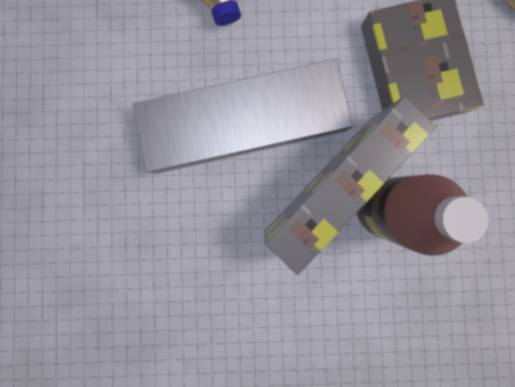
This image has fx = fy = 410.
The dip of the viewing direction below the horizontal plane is 89°.
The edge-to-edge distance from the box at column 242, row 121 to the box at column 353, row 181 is 0.4 inches.
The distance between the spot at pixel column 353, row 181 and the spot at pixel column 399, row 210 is 1.7 inches.
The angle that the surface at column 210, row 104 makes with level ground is 0°.
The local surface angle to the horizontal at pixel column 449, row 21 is 0°.
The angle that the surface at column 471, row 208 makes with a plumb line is 90°.
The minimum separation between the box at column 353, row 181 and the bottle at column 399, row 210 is 0.3 inches.
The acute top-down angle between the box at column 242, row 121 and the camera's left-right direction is 13°.
